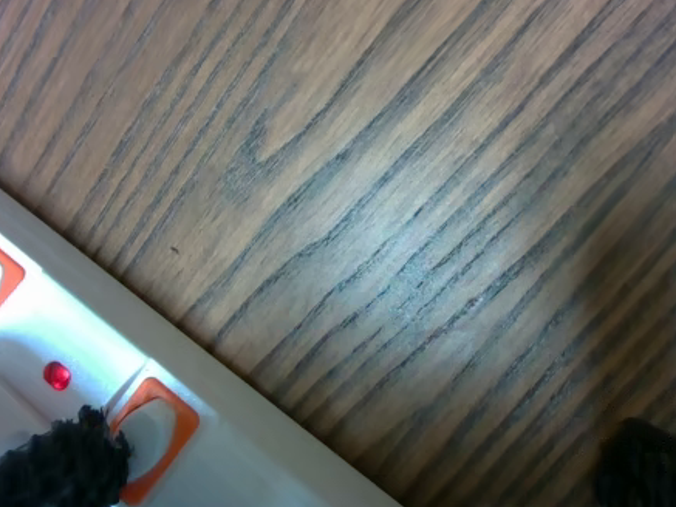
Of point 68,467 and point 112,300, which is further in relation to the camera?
point 112,300

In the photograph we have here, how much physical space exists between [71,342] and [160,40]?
0.076m

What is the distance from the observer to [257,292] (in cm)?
12.1

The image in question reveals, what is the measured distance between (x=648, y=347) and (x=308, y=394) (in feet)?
0.238

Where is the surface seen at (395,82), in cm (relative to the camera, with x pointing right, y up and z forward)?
(1.3, 3.7, 11.0)

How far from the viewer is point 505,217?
0.102m

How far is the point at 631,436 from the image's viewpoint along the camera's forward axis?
3.33 inches

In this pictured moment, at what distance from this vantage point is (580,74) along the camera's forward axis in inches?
3.82

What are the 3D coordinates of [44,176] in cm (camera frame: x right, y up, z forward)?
(-8.1, 2.1, 14.3)

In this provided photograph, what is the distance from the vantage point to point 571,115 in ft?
0.320

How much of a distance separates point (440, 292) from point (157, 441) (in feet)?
0.214

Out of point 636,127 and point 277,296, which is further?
point 277,296

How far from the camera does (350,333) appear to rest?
11.3 cm

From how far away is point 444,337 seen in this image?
106 millimetres

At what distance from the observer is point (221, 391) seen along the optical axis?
111mm

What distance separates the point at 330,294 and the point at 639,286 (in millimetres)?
64

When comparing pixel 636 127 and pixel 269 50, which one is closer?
pixel 636 127

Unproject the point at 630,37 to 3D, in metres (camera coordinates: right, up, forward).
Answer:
(0.057, 0.042, 0.094)

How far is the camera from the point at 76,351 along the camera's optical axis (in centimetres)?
11.0

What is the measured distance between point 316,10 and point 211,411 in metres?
0.091
